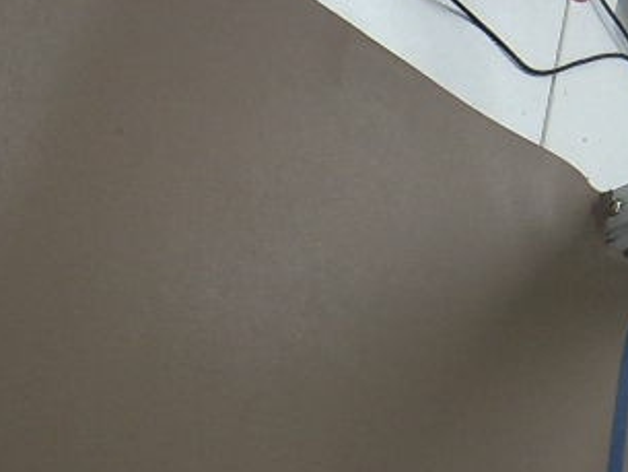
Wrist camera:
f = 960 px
closest between the spot at (141, 440) and the spot at (116, 29):
The spot at (141, 440)
estimated depth of the spot at (398, 1):
65.0 centimeters
closer to camera (the spot at (435, 203) vs the spot at (114, 417)):
The spot at (114, 417)
